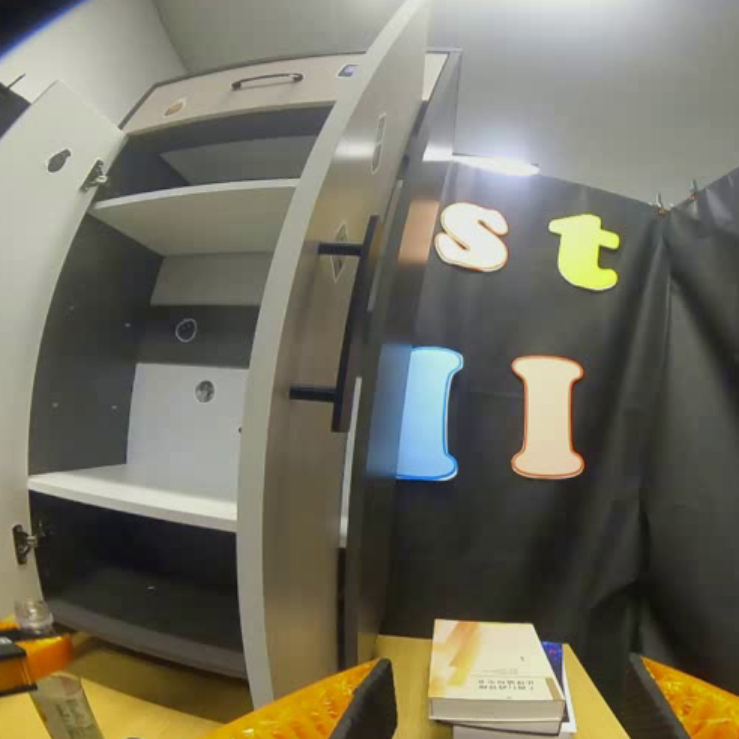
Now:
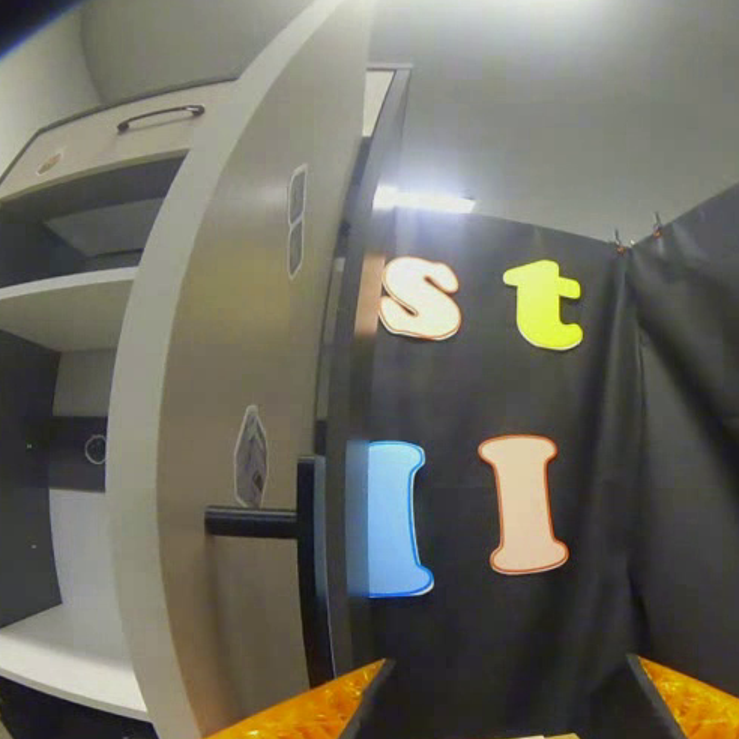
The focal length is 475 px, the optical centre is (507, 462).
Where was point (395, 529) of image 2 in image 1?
[428, 422]
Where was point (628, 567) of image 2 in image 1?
[640, 489]
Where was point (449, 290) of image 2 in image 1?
[499, 232]
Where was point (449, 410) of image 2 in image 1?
[490, 331]
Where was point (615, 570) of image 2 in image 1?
[627, 491]
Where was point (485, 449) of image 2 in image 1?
[518, 365]
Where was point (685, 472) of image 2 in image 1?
[697, 403]
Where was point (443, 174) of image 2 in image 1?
[501, 139]
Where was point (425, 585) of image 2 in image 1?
[450, 472]
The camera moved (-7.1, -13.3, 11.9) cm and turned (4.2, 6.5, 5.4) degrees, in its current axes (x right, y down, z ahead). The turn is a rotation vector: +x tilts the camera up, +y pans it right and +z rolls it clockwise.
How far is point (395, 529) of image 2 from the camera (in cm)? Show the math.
In image 1: (428, 422)
Lens distortion: too large to triangulate
Estimated depth ≈ 79.0 cm
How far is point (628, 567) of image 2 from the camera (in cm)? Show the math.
In image 1: (640, 489)
Lens distortion: too large to triangulate
Estimated depth ≈ 104.0 cm
